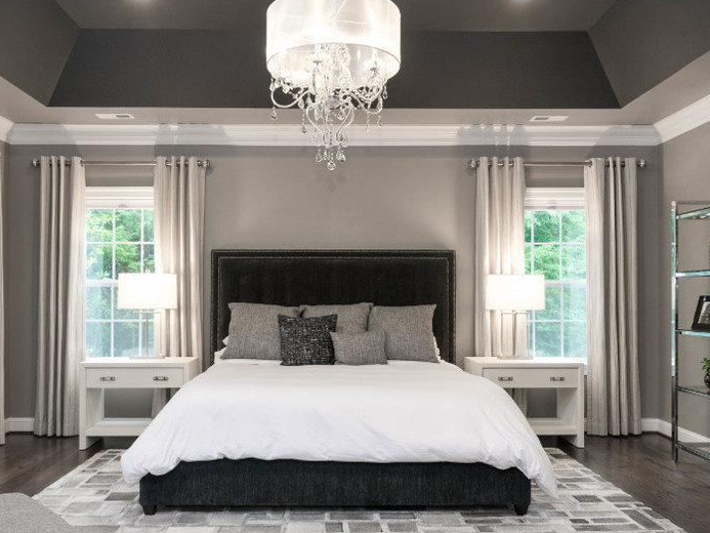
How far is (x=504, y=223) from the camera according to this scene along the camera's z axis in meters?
5.53

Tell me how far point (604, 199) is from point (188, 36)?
11.8 feet

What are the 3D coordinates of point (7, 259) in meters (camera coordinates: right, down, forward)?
(-2.94, -0.06, 5.32)

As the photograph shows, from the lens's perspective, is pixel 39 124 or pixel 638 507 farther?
pixel 39 124

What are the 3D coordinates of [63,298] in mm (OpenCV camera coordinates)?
(-2406, 266, 5209)

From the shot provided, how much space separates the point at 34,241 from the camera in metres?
5.36

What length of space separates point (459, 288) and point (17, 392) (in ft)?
12.6

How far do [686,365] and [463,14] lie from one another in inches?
125

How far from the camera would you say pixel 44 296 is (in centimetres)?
520

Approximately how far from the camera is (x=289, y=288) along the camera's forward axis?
5.35 m

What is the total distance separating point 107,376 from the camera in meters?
4.76

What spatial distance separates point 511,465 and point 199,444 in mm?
1571

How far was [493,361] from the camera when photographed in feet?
16.7

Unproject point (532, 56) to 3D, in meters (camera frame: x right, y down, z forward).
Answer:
(1.30, -1.54, 4.86)

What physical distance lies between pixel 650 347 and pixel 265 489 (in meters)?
3.77

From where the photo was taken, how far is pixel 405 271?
5.42m

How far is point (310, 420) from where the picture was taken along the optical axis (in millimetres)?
3257

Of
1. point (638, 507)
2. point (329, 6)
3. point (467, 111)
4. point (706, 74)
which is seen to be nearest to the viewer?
point (329, 6)

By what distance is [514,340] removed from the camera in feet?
18.1

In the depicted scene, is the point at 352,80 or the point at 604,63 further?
the point at 604,63

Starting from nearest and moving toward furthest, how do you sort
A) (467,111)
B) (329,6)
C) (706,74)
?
1. (329,6)
2. (706,74)
3. (467,111)

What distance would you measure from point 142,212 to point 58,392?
1642mm

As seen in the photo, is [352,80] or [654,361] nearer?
[352,80]
